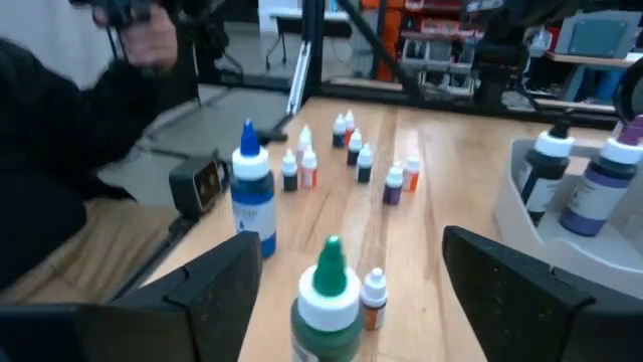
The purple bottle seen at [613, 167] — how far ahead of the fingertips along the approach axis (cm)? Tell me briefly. 18 cm more.
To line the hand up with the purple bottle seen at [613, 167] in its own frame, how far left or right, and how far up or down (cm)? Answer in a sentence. Move 25 cm right and 3 cm down.
